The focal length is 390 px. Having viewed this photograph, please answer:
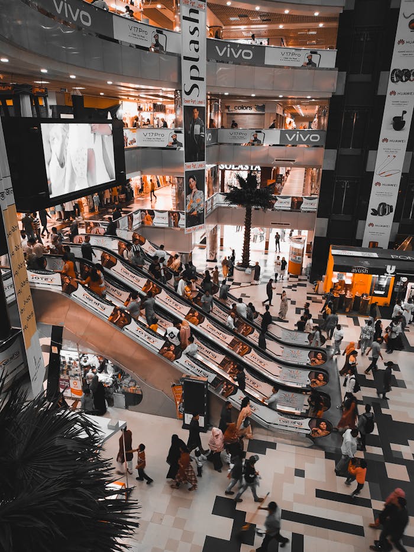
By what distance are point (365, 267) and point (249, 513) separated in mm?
11767

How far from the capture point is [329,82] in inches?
697

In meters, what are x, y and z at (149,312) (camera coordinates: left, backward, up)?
(1.61, -10.97, -1.04)

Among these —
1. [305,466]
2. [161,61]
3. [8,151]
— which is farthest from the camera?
[161,61]

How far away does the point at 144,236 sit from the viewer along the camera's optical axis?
60.9 feet

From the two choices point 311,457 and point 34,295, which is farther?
point 34,295

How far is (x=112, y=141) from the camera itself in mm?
8719

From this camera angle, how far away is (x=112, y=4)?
48.8 feet

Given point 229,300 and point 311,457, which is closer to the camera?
point 311,457

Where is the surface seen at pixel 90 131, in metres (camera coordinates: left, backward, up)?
(2.33, -7.77, 2.90)

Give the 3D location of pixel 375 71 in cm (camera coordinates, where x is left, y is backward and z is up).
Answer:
(-759, -1752, 921)

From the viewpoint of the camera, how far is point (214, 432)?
7977mm

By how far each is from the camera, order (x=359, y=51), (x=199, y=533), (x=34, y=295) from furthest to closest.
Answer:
1. (x=359, y=51)
2. (x=34, y=295)
3. (x=199, y=533)

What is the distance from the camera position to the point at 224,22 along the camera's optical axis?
20578 mm

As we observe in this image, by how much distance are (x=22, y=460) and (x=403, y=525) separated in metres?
5.80

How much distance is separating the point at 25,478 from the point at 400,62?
20230 millimetres

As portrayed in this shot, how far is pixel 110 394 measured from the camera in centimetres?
1026

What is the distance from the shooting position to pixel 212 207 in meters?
21.4

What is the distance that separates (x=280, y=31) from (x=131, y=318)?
804 inches

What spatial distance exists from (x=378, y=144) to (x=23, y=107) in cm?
1662

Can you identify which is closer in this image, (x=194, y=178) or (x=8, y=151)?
(x=8, y=151)

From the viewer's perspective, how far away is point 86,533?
2738mm

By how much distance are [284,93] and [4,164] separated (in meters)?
16.1
